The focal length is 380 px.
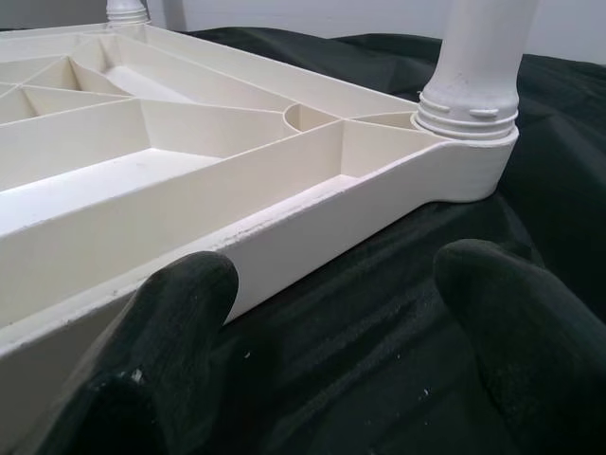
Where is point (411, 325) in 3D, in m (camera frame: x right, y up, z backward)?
(0.038, -0.037, -0.135)

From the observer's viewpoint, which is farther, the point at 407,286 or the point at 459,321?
the point at 407,286

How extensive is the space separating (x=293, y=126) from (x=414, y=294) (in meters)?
0.118

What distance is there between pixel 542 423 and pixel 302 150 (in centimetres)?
14.7

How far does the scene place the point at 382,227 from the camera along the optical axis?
6.75 inches

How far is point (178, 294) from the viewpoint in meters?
0.072

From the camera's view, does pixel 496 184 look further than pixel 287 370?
Yes

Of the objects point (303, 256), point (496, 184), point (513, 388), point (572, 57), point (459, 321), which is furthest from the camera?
point (572, 57)

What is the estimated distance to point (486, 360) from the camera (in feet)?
0.267

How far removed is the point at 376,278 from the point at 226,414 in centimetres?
7.5

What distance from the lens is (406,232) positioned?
175 millimetres

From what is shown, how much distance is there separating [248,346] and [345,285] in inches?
1.74

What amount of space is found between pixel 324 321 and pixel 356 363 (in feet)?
0.063

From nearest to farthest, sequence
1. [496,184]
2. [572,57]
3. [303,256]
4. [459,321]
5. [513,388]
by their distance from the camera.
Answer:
[513,388] → [459,321] → [303,256] → [496,184] → [572,57]

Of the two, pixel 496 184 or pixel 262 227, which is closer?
pixel 262 227

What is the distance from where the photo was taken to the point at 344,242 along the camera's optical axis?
15.5 cm

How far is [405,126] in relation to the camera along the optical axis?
21.1cm

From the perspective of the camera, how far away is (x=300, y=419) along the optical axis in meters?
0.109

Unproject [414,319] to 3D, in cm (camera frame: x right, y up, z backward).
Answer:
(4.0, -3.5, -13.7)

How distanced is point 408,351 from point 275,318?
4.7 cm

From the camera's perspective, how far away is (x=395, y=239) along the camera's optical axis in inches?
6.73

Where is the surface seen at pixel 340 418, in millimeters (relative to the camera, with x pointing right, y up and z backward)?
(10, -56, -109)

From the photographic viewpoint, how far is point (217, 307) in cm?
8.4
